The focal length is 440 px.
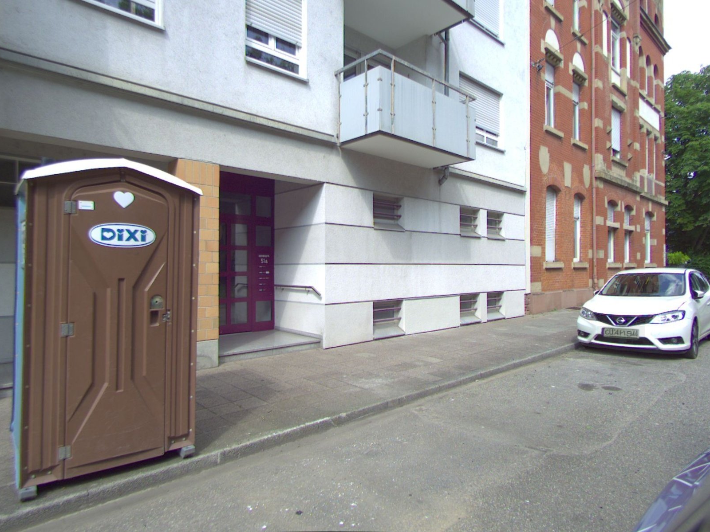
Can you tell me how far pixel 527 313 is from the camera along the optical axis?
42.4 ft

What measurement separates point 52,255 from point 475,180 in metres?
9.77

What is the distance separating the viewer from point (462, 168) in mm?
10570

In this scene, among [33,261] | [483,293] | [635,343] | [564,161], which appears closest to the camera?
[33,261]

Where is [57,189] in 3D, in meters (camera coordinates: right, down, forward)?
(-1.95, -0.48, 2.79)

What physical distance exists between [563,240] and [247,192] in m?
10.9

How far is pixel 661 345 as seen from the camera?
7.49 m

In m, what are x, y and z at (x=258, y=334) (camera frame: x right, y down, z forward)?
(-1.84, 1.24, 8.27)

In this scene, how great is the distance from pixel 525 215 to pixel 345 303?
7.39 metres

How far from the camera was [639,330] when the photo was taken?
7.59 metres

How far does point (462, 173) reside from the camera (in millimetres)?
10570

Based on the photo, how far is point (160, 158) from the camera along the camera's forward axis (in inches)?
234

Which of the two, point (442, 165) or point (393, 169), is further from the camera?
point (442, 165)

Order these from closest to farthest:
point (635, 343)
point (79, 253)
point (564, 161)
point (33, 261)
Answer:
point (33, 261)
point (79, 253)
point (635, 343)
point (564, 161)

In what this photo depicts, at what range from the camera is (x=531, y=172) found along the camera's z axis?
1314 centimetres

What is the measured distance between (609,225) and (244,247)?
1477 cm

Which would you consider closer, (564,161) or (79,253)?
(79,253)

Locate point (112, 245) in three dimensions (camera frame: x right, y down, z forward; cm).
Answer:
(-170, -14, 300)

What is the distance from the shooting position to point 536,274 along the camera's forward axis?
13.3 m

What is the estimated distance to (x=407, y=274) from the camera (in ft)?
30.1

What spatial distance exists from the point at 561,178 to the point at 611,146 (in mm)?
4969

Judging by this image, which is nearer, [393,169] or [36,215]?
[36,215]

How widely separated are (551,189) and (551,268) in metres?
2.54
